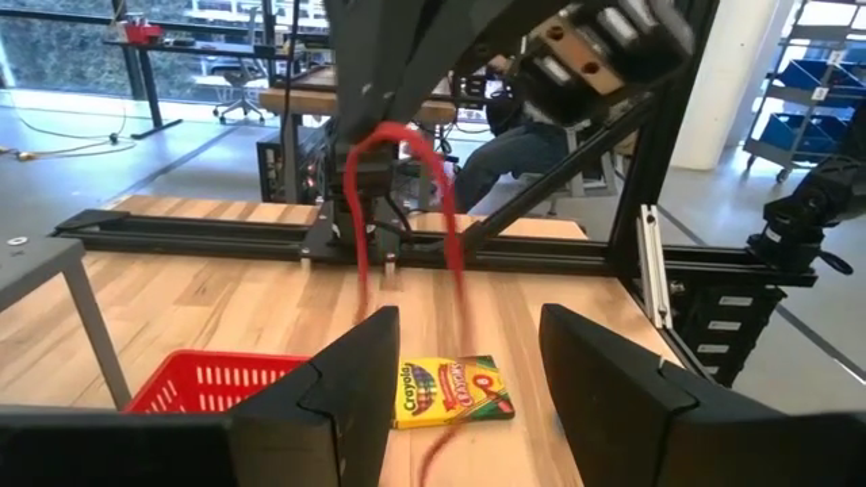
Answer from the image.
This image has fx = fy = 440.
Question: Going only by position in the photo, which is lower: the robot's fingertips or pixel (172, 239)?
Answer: the robot's fingertips

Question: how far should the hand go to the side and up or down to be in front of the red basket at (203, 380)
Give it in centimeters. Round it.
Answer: 19 cm to the left, then 15 cm down

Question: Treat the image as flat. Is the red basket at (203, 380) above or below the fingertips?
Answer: below

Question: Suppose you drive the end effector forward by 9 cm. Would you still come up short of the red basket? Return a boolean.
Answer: true

